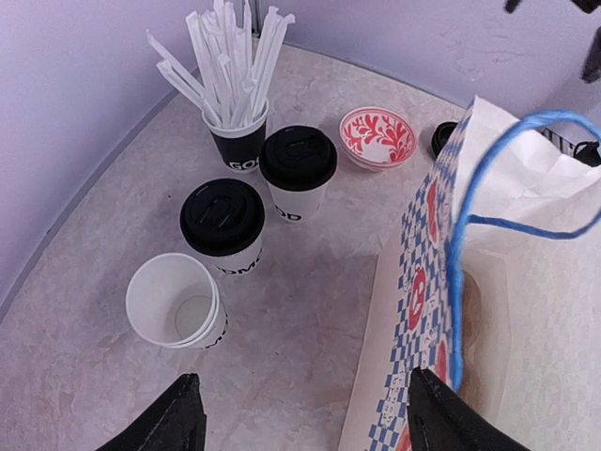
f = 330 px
Toward the bag at (x=527, y=347), the cup must move in the image in this vertical direction: down.
To be in the horizontal centre of the wrist-camera image, the bag at (x=527, y=347) would need to be nudged to the left.
Which way the bag at (x=527, y=347) moves to reach the cup, left or right in the image: left.
